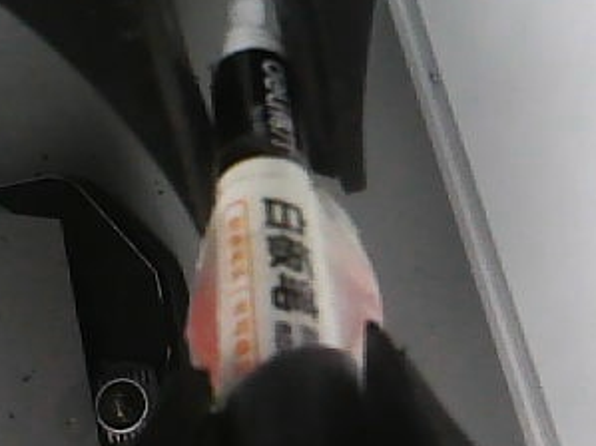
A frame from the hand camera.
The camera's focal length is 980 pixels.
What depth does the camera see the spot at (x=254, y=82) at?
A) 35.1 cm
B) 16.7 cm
B
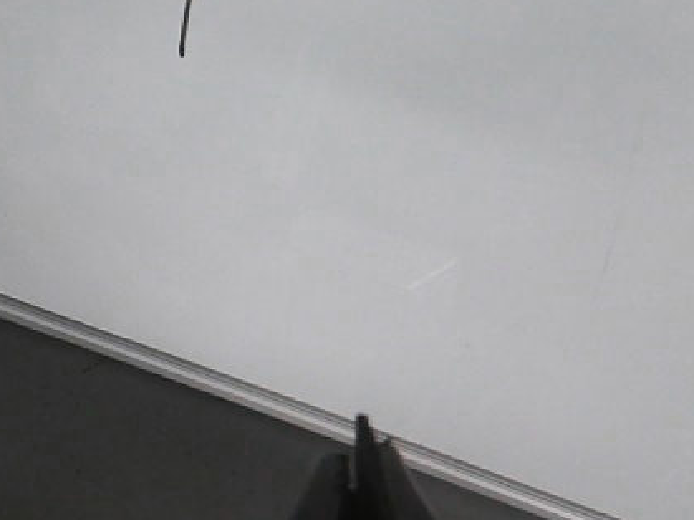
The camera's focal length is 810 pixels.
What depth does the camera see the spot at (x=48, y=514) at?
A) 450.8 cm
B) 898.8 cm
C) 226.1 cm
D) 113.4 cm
D
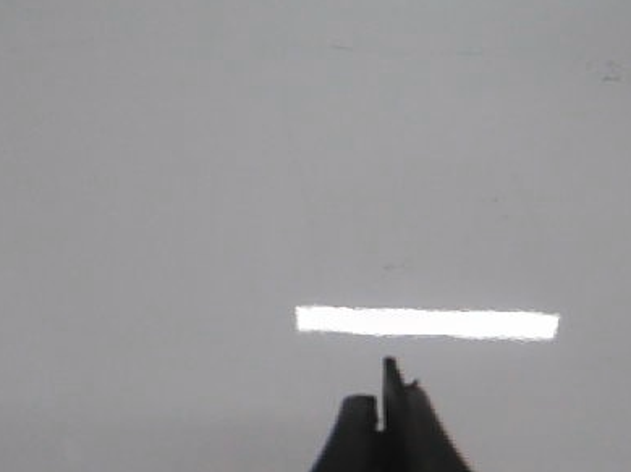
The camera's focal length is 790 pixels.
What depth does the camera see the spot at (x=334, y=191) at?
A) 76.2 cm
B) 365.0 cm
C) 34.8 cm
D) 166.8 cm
C
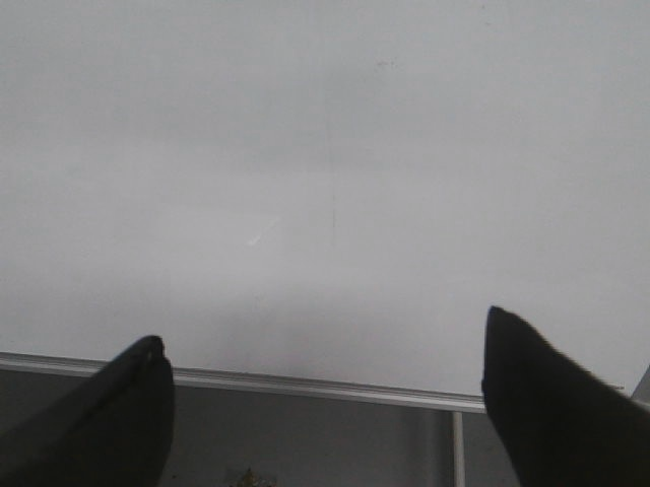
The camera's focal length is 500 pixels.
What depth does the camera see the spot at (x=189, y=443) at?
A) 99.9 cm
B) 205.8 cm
A
